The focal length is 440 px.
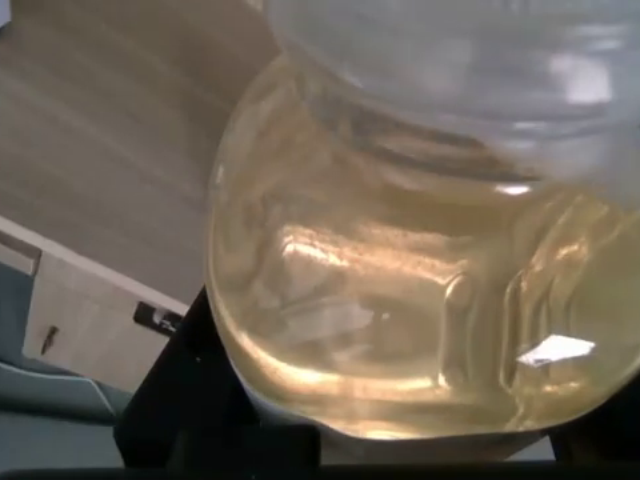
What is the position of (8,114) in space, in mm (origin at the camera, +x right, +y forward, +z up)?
(-286, 412, 116)

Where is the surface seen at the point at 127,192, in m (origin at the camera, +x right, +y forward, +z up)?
(-0.196, 0.450, 0.048)

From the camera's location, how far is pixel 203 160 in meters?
0.512

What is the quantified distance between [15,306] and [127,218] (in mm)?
655

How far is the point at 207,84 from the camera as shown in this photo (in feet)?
1.803

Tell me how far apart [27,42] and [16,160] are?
136mm

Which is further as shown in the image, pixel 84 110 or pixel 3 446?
pixel 3 446

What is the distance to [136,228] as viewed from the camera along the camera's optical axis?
44.4 cm

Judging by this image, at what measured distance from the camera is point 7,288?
913 mm

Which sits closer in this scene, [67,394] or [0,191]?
[0,191]

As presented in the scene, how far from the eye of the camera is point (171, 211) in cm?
47.1

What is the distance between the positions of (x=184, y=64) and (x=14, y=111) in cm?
19.7

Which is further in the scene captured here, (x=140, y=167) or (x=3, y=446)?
(x=3, y=446)

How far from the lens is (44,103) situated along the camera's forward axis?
0.433m

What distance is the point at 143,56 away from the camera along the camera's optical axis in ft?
1.686

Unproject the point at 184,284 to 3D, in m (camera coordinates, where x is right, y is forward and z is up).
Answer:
(-0.138, 0.452, -0.046)

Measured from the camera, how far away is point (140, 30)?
52.4cm

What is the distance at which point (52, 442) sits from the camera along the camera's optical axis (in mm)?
913

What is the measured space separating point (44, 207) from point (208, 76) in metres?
0.258

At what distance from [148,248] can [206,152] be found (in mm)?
138

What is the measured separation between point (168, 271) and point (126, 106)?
0.189 m
